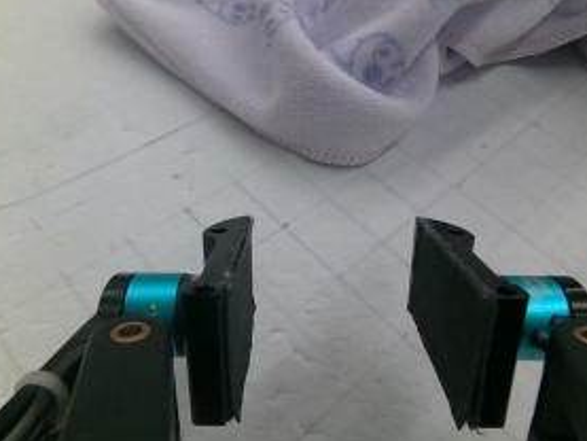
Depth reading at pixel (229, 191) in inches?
About 5.9 inches.

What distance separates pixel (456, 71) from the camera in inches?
About 8.3 inches.

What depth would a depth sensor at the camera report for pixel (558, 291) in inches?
About 3.1 inches.

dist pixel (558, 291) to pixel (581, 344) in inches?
About 0.5 inches.

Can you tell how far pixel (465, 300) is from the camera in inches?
About 3.1 inches.

